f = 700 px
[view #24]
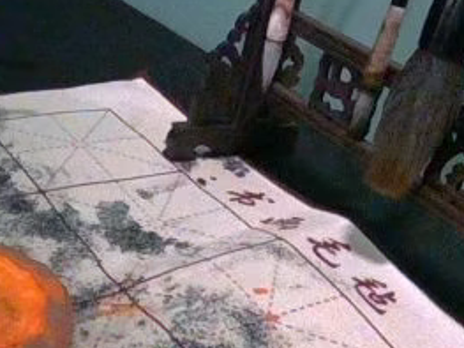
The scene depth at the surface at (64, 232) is 363 mm.
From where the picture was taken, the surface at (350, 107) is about 401 mm away.
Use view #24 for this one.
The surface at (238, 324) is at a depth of 315 mm.
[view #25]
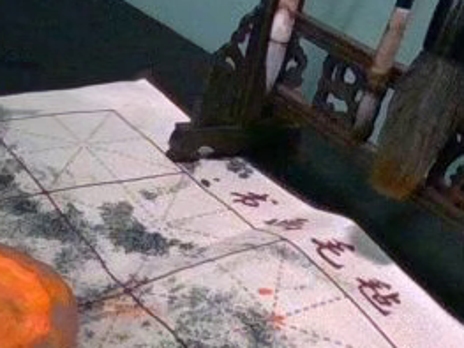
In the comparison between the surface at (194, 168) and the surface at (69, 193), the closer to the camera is the surface at (69, 193).
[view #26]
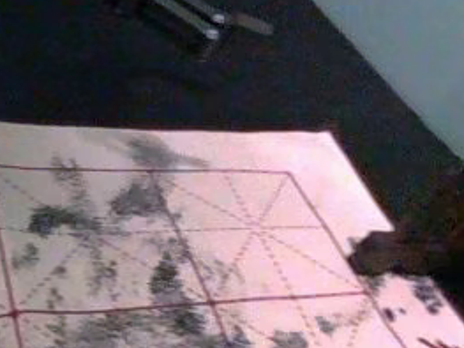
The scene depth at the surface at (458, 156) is 548 mm.
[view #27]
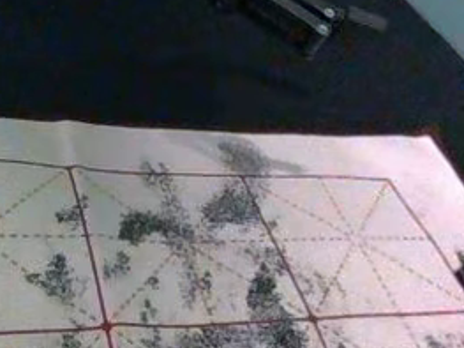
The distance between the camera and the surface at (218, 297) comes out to 313 mm.
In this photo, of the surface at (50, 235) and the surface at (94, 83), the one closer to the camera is the surface at (50, 235).
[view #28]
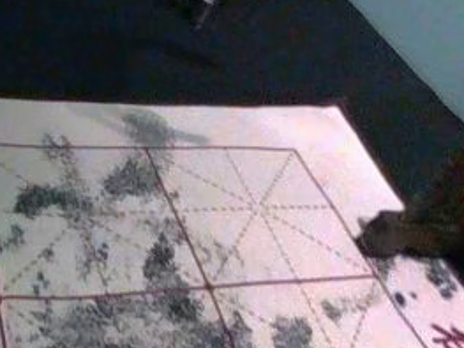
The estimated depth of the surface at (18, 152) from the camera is 343 mm.
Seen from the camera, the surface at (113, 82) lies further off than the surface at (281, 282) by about 80 mm.
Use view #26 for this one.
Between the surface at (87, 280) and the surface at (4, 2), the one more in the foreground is the surface at (87, 280).
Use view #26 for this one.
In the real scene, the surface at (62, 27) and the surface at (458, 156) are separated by 308 mm, point to point.
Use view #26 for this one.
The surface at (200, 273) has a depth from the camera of 353 mm.
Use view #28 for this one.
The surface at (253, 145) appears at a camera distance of 420 mm.
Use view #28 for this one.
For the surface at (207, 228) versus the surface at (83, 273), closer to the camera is the surface at (83, 273).
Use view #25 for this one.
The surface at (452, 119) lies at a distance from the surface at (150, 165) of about 196 mm.
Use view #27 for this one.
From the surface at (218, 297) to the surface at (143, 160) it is 96 mm.
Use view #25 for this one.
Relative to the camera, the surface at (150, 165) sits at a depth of 453 mm.
